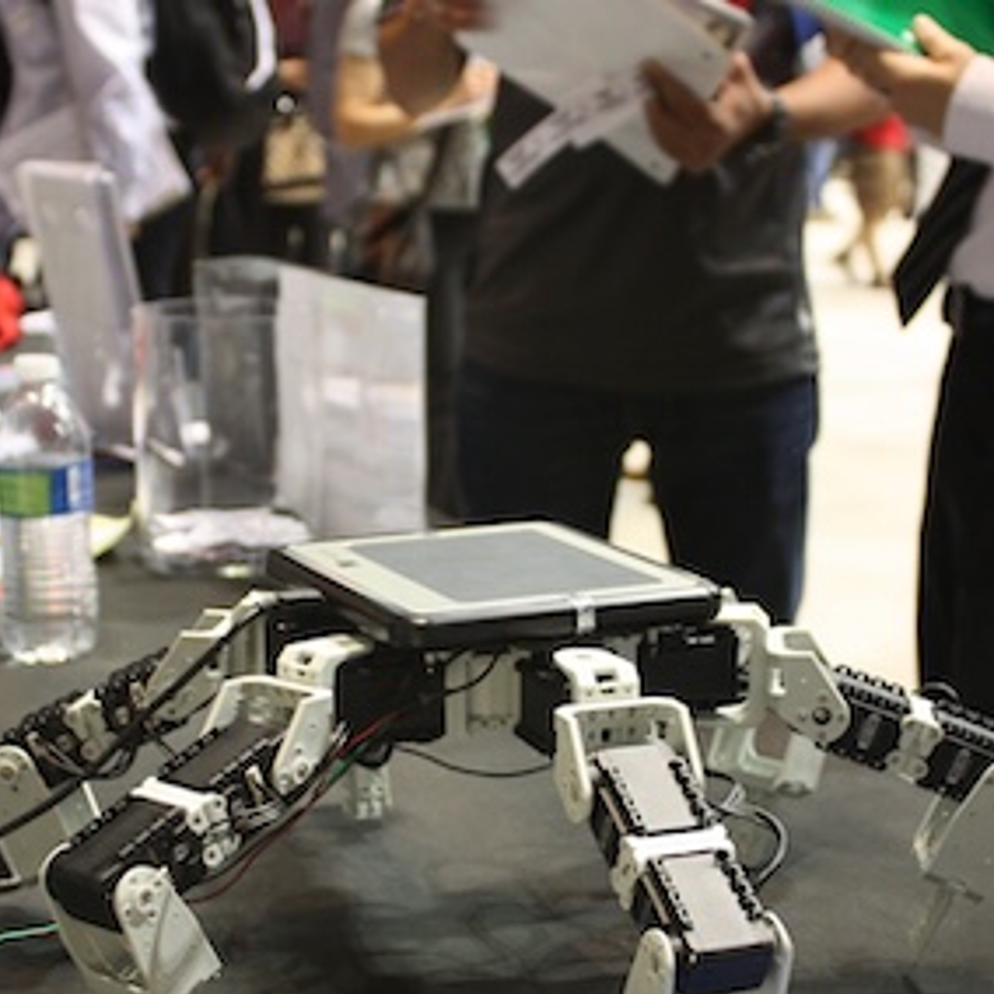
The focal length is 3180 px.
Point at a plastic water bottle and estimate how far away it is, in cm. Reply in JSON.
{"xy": [43, 519], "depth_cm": 204.2}
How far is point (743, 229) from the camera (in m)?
2.638
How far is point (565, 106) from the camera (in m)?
2.457
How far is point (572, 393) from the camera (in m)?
2.669
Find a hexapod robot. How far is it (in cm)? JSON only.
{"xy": [530, 680], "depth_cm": 150.8}
